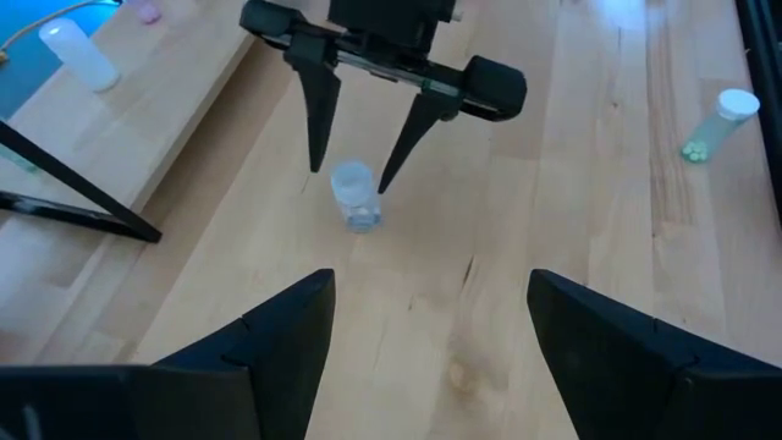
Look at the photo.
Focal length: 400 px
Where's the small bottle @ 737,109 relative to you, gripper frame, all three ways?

249 millimetres to the right, 36 millimetres up, 213 millimetres forward

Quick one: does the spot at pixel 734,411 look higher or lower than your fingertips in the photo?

lower

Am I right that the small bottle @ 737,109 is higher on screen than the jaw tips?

yes

